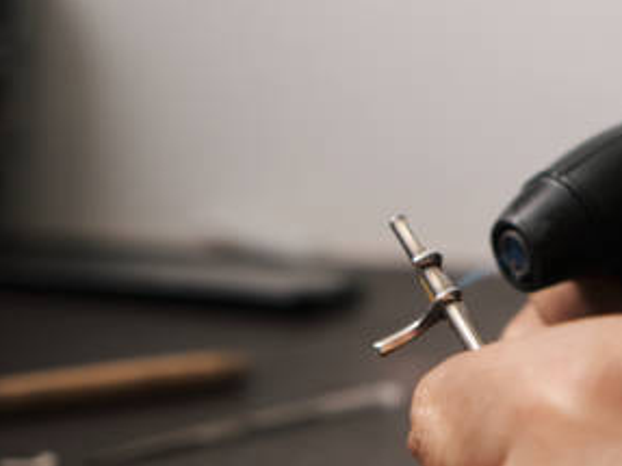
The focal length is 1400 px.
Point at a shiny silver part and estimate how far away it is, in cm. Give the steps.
Position in the image: (254, 423)
Opposite edges: (85, 462), (404, 389)
Size in pixels = √((404 − 85)² + (462 − 389)²) = 327 px
True size ≈ 12.4 cm
Distance from the camera = focal length × true size ÷ size in pixels = 1400 × 12.4 ÷ 327 = 53.1 cm
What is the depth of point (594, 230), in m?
0.414
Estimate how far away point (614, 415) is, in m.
0.307
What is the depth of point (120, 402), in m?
0.556
